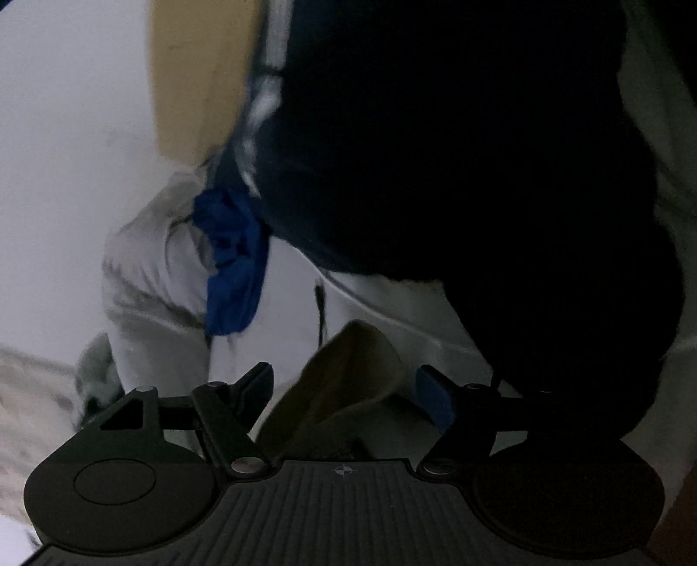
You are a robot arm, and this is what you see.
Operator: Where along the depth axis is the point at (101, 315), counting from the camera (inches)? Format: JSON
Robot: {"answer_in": 41.7}
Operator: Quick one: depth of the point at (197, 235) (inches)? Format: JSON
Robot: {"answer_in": 29.9}
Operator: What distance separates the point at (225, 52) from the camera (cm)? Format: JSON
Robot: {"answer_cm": 50.2}
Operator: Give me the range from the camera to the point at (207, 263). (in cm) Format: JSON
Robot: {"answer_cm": 77.2}
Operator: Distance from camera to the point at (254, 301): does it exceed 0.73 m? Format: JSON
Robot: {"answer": false}
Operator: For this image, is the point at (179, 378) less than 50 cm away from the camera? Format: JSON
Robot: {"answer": false}
